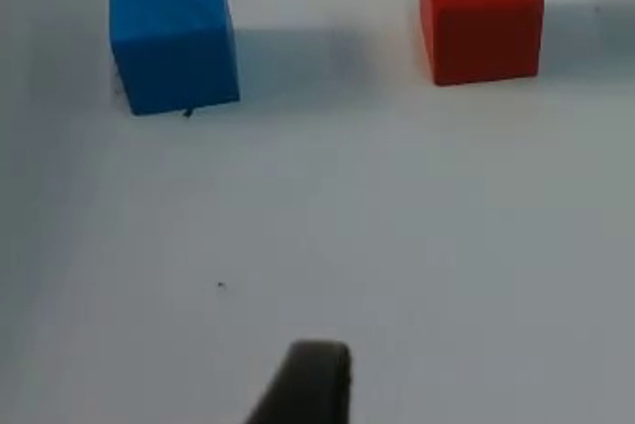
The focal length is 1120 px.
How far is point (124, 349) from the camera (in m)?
0.43
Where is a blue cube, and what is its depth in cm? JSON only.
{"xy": [171, 32], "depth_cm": 47.7}
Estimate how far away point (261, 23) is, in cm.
55.1
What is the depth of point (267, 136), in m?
0.50
